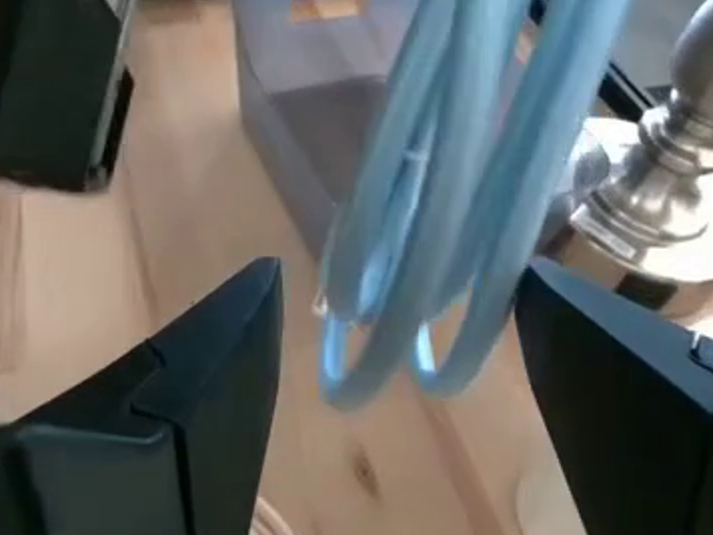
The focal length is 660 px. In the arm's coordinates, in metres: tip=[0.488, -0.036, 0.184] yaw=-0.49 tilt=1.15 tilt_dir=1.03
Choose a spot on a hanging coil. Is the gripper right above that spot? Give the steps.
Hanging coil: at (485, 125)
Going straight down, the gripper lands at: (414, 291)
Error right in the picture ≈ 0.006 m
Error up in the picture ≈ 0.010 m
Picture right, in the arm's axes = (cos(yaw), sin(yaw)) = (cos(-0.49), sin(-0.49)) = (0.882, -0.471)
Picture up, in the arm's axes = (-sin(yaw), cos(yaw)) = (0.471, 0.882)
Move = error right * picture right + error up * picture up = 0.006 * (0.882, -0.471) + 0.010 * (0.471, 0.882) = (0.010, 0.006) m
Goal = tip + move = (0.488, -0.036) + (0.010, 0.006) = (0.498, -0.030) m
Distance to move = sqrt(0.010^2 + 0.006^2) = 0.012 m
Lined up (within 0.02 m)? 0.012 < 0.02, so yes
